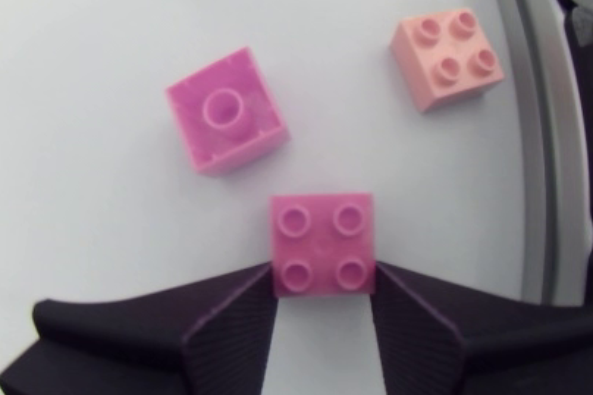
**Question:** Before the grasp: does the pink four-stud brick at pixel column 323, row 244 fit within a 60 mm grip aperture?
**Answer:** yes

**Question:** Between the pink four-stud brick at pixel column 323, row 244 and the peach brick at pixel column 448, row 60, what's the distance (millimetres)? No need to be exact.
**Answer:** 73 mm

